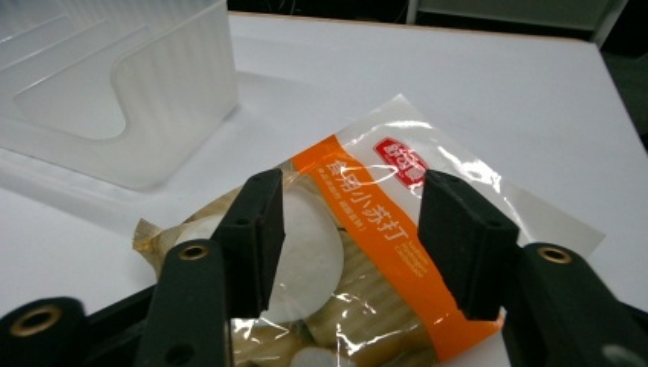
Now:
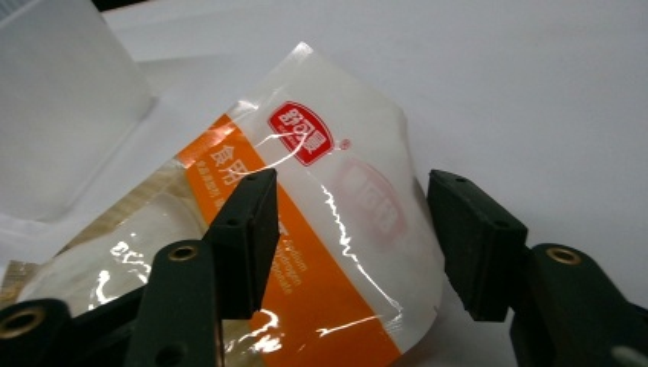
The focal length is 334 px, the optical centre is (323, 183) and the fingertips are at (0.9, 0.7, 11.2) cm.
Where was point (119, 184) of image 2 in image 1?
[214, 172]
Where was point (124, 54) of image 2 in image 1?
[232, 63]
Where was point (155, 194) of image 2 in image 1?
[286, 186]
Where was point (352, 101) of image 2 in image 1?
[441, 148]
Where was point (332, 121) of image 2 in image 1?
[428, 159]
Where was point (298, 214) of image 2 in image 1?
[411, 223]
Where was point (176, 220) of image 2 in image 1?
[315, 212]
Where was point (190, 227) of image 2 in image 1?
[326, 218]
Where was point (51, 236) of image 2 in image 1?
[148, 205]
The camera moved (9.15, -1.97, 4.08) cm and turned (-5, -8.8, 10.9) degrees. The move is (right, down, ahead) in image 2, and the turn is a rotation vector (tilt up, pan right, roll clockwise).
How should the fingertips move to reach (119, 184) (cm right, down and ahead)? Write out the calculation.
In image 1: (214, 172)
Lens distortion: small
Corrected for the turn = (214, 172) rotated by (5, 8.8, -10.9) degrees = (265, 159)
Disparity in x = 265 - 119 = 146 px
Pixels from centre = 265 - 323 = -58 px
Depth = (focal length * move right - pixels from centre * move ahead) / disparity = (334 * 9.15 - (-58) * 4.08) / 146 = (3056.1 - (-236.64)) / 146 = 3292.74 / 146 = 22.6 cm
Right of the camera = (x - centre x) * depth / focal length = (119 - 323) * 22.6 / 334 = -13.8 cm
Down from the camera = (y - centre y) * depth / focal length = (184 - 183) * 22.6 / 334 = 0.1 cm
Offset = (right, down, depth) - fingertips = (-13.8, 0.1, 22.6) - (0.9, 0.7, 11.2) = (-14.7, -0.6, 11.4) cm
If I closed now, would that point be between the fingertips? no
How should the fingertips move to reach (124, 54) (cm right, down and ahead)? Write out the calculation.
In image 1: (232, 63)
Lens distortion: small
Corrected for the turn = (232, 63) rotated by (5, 8.8, -10.9) degrees = (259, 49)
Disparity in x = 259 - 124 = 135 px
Pixels from centre = 259 - 323 = -64 px
Depth = (focal length * move right - pixels from centre * move ahead) / disparity = (334 * 9.15 - (-64) * 4.08) / 135 = (3056.1 - (-261.12)) / 135 = 3317.22 / 135 = 24.6 cm
Right of the camera ≈ -14.8 cm
Down from the camera ≈ -9.6 cm
Offset = (right, down, depth) - fingertips = (-14.8, -9.6, 24.6) - (0.9, 0.7, 11.2) = (-15.7, -10.3, 13.4) cm
If I closed now, would that point be between the fingertips? no
